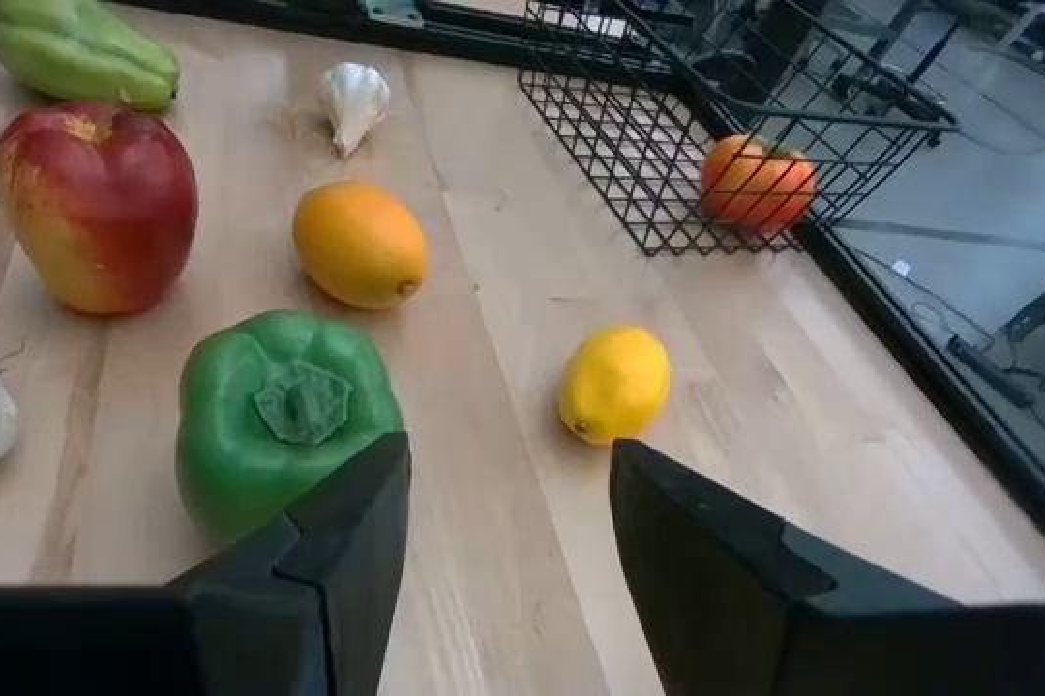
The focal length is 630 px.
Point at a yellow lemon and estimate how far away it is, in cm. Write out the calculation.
Position in the image: (618, 374)
Endpoints: (570, 428), (656, 342)
Size in pixels = sqrt((656 - 570)^2 + (428 - 342)^2) = 122 px
Physical size ≈ 6.1 cm
Depth = focal length * physical size / size in pixels = 630 * 6.1 / 122 = 31.5 cm
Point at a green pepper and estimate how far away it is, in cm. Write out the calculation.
Position in the image: (287, 389)
Endpoints: (178, 471), (368, 338)
Size in pixels = sqrt((368 - 178)^2 + (471 - 338)^2) = 232 px
Physical size ≈ 7.3 cm
Depth = focal length * physical size / size in pixels = 630 * 7.3 / 232 = 19.8 cm
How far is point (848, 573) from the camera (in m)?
0.063
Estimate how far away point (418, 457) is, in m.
0.282
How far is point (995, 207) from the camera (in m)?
3.006
